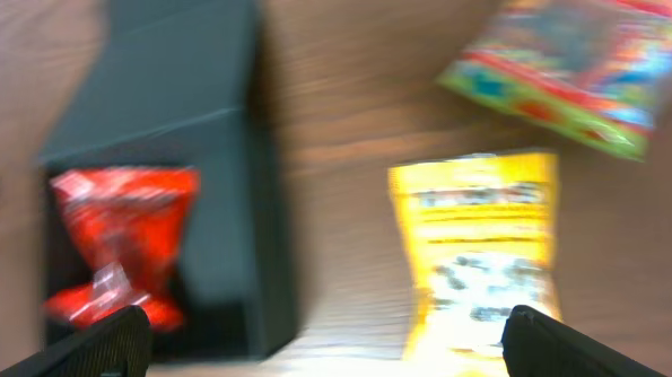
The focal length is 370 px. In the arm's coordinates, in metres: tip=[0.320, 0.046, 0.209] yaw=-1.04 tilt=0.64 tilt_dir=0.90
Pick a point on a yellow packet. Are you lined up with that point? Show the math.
Yellow packet: at (474, 201)
Going straight down, the gripper lands at: (394, 285)
Error right in the image ≈ 0.064 m
Error up in the image ≈ 0.065 m
Image right, in the arm's axes = (cos(yaw), sin(yaw)) = (cos(-1.04), sin(-1.04)) = (0.506, -0.862)
Image up, in the arm's axes = (-sin(yaw), cos(yaw)) = (0.862, 0.506)
Move = error right × image right + error up × image up = 0.064 × (0.506, -0.862) + 0.065 × (0.862, 0.506) = (0.088, -0.022) m
Target = tip + move = (0.320, 0.046) + (0.088, -0.022) = (0.408, 0.024) m
Distance to move = √(0.088² + (-0.022)²) = 0.091 m
Lined up (within 0.02 m)? 0.091 ≥ 0.02, so no
